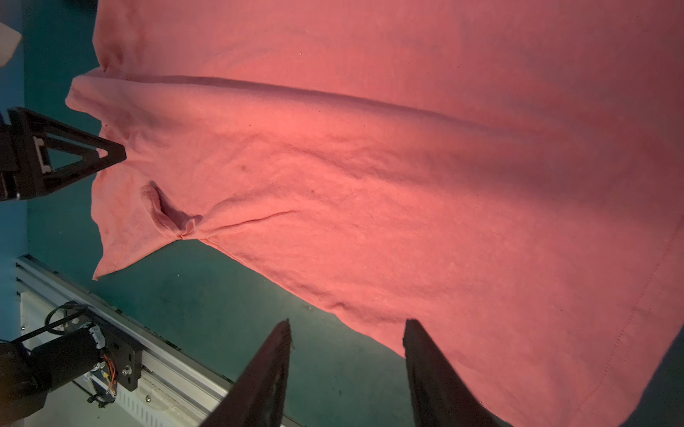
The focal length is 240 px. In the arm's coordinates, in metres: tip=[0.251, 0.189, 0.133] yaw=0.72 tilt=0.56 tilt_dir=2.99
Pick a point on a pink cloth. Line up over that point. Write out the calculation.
Pink cloth: pixel (438, 169)
Where the gripper would land: (390, 259)
Gap right in the image ≈ 0.036 m
Gap up in the image ≈ 0.070 m
Image right, in the arm's axes = (cos(yaw), sin(yaw)) = (cos(0.72), sin(0.72)) = (0.752, 0.659)
Image up, in the arm's axes = (-sin(yaw), cos(yaw)) = (-0.659, 0.752)
Move = gap right × image right + gap up × image up = 0.036 × (0.752, 0.659) + 0.070 × (-0.659, 0.752) = (-0.019, 0.076) m
Goal = tip + move = (0.251, 0.189) + (-0.019, 0.076) = (0.232, 0.265) m
Length of the move = √((-0.019)² + 0.076²) = 0.078 m
Lined up before the move (within 0.02 m)? 0.078 ≥ 0.02, so no
